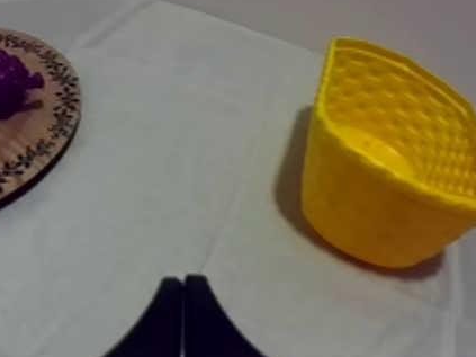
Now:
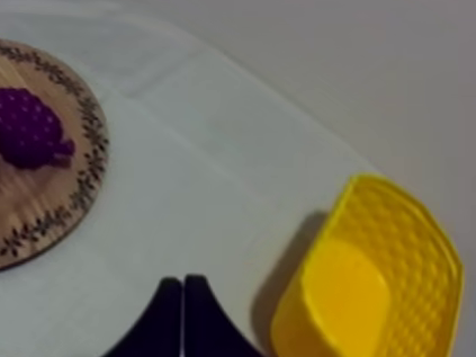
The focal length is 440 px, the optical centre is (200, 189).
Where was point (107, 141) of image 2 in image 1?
[76, 79]
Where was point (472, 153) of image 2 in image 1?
[436, 22]
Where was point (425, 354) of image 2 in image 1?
[472, 187]
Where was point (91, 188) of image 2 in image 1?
[70, 117]
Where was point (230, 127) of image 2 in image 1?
[195, 53]
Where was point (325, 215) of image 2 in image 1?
[314, 104]
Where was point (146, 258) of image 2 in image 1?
[146, 170]
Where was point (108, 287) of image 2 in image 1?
[112, 205]
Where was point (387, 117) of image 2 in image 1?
[344, 13]
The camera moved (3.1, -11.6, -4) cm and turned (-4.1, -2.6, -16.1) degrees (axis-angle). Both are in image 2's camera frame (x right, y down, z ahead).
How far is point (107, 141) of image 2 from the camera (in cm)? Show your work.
Match in image 1: (76, 79)
Lens distortion: too large to triangulate
Depth by eye ~ 44.8 cm
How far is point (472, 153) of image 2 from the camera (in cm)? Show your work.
Match in image 1: (436, 22)
Lens distortion: too large to triangulate
Depth by eye ~ 53.3 cm
